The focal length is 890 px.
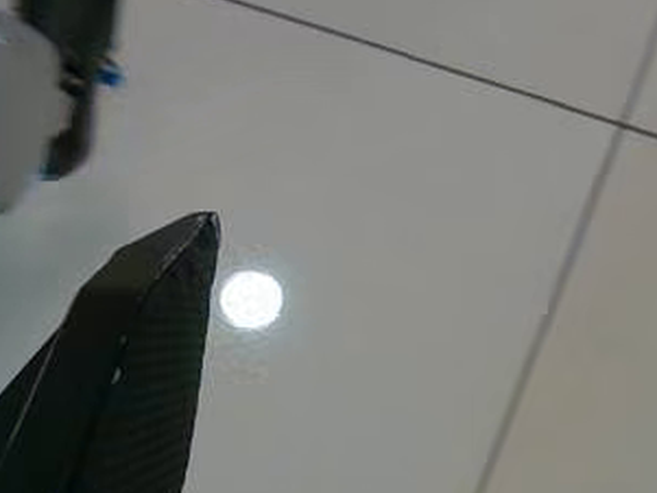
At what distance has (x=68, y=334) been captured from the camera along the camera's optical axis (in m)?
0.09

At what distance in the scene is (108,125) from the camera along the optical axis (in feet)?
2.25

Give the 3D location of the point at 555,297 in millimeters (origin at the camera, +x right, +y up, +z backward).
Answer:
(205, -45, -797)

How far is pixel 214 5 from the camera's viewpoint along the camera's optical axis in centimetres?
66.7

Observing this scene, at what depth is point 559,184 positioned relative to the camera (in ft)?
2.50

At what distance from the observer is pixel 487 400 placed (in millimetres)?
821

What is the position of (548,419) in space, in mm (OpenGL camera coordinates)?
(207, -160, -838)

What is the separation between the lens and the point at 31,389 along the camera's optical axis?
8.1 centimetres

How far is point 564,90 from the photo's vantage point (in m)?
0.73

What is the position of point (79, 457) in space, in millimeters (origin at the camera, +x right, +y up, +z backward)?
(-20, -16, -75)

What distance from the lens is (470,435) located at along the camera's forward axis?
0.83m

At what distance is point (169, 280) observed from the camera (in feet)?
0.31
